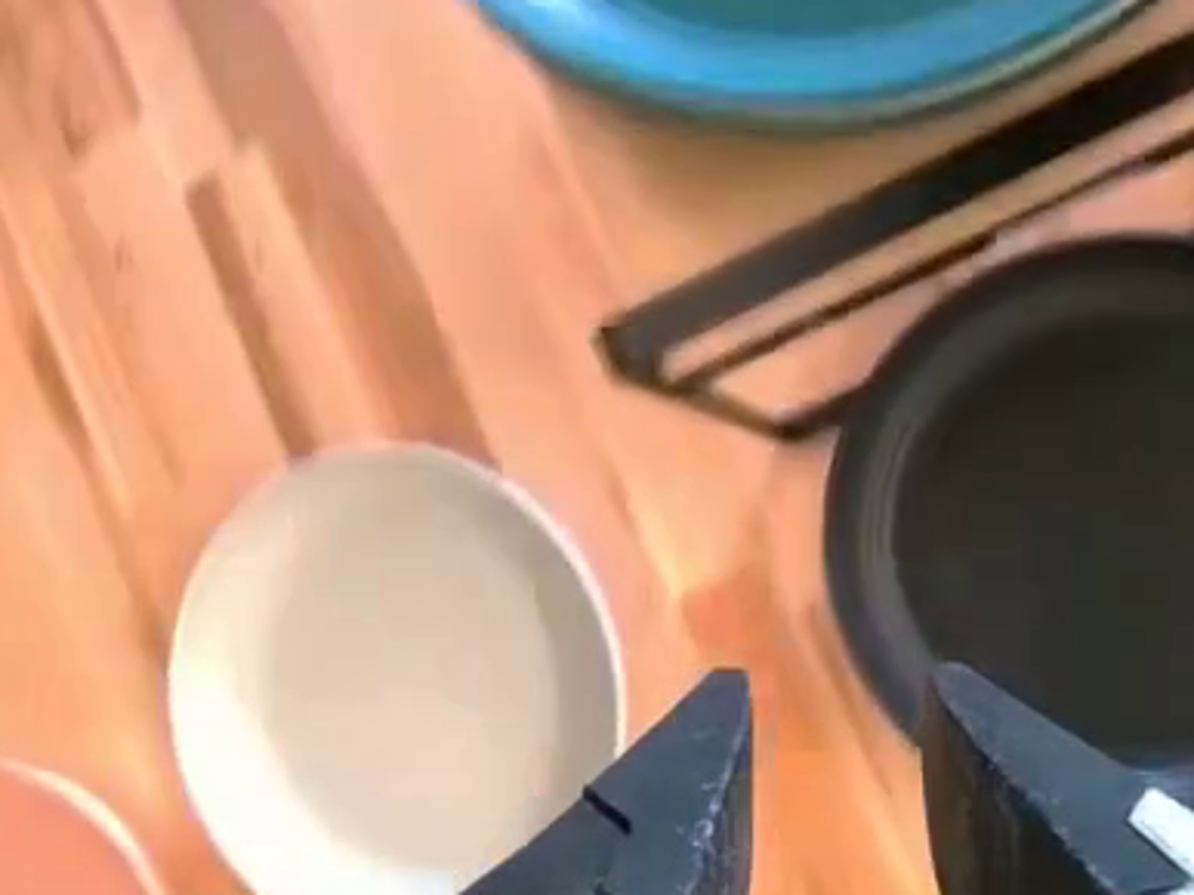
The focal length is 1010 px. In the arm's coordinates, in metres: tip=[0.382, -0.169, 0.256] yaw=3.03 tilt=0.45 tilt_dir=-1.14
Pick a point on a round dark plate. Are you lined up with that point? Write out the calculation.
Round dark plate: at (1146, 510)
Going straight down, the gripper lands at: (949, 605)
Gap right in the image ≈ 0.066 m
Gap up in the image ≈ 0.034 m
Image right, in the arm's axes = (cos(yaw), sin(yaw)) = (cos(3.03), sin(3.03)) = (-0.994, 0.111)
Image up, in the arm's axes = (-sin(yaw), cos(yaw)) = (-0.111, -0.994)
Move = gap right × image right + gap up × image up = 0.066 × (-0.994, 0.111) + 0.034 × (-0.111, -0.994) = (-0.069, -0.026) m
New position = tip + move = (0.382, -0.169) + (-0.069, -0.026) = (0.313, -0.195) m
Distance to move = √((-0.069)² + (-0.026)²) = 0.074 m
Lined up (within 0.02 m)? 0.074 ≥ 0.02, so no
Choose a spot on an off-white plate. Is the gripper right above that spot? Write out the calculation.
Off-white plate: at (399, 649)
Going straight down, the gripper lands at: (949, 605)
Gap right in the image ≈ -0.222 m
Gap up in the image ≈ -0.020 m
Image right, in the arm's axes = (cos(yaw), sin(yaw)) = (cos(3.03), sin(3.03)) = (-0.994, 0.111)
Image up, in the arm's axes = (-sin(yaw), cos(yaw)) = (-0.111, -0.994)
Move = gap right × image right + gap up × image up = -0.222 × (-0.994, 0.111) + (-0.020) × (-0.111, -0.994) = (0.223, -0.005) m
New position = tip + move = (0.382, -0.169) + (0.223, -0.005) = (0.605, -0.174) m
Distance to move = √(0.223² + (-0.005)²) = 0.223 m
Lined up (within 0.02 m)? 0.223 ≥ 0.02, so no
